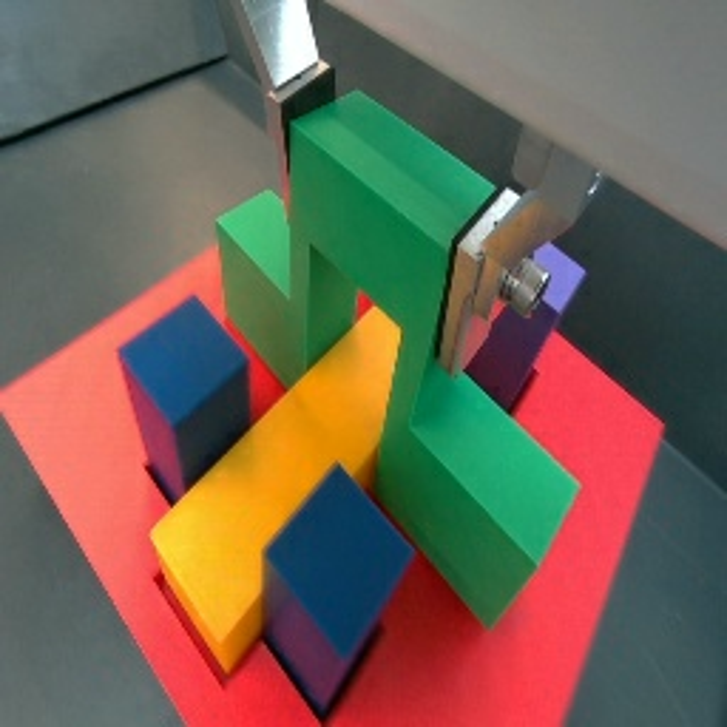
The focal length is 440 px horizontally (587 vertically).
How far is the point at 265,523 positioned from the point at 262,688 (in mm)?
43

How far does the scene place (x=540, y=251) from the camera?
19.9 centimetres

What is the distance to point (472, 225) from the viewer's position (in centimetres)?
11.5

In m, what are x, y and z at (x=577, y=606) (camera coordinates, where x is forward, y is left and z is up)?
(0.180, -0.091, -0.075)

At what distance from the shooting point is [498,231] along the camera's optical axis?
10.1cm

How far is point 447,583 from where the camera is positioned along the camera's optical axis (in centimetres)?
17.6

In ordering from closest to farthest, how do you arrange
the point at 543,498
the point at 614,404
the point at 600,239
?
the point at 543,498, the point at 614,404, the point at 600,239

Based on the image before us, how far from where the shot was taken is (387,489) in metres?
0.178

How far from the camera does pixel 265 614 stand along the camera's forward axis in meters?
0.146

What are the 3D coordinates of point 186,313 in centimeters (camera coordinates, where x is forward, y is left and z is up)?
(15.1, 5.8, 1.3)

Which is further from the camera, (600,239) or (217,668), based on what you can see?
(600,239)

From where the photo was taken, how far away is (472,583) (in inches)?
6.21

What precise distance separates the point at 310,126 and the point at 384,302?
1.75 inches

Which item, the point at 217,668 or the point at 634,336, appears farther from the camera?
the point at 634,336

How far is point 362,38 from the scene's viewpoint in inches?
14.12

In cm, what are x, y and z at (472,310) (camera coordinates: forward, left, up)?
(11.5, -3.0, 1.0)

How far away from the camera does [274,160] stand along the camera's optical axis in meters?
0.383

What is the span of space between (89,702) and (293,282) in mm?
158

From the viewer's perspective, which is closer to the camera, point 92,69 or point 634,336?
point 634,336

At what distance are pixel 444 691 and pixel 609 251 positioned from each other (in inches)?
9.41

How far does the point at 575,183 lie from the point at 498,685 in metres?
0.138

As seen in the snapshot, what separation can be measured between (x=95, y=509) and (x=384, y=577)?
11.9 cm

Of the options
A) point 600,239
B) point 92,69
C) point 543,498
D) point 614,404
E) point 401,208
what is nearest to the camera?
point 401,208
